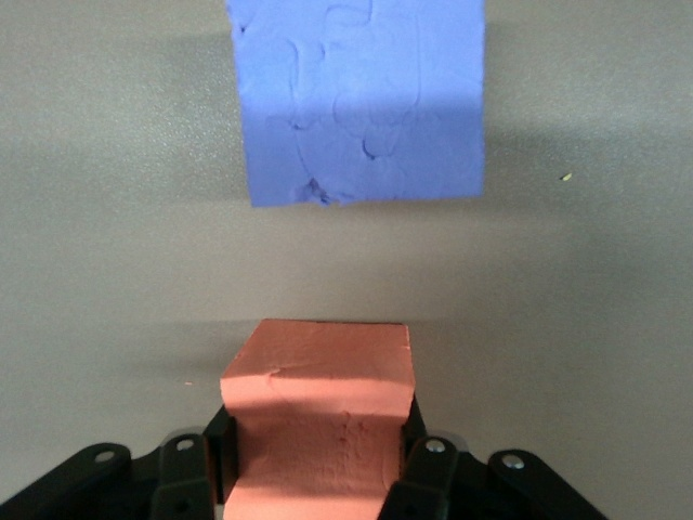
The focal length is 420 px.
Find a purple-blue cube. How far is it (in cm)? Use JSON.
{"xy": [357, 103], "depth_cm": 10.4}
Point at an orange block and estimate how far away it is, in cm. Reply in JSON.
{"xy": [319, 395], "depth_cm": 13.3}
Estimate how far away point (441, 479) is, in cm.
9.9
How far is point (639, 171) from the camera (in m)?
0.163
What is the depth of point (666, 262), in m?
0.173
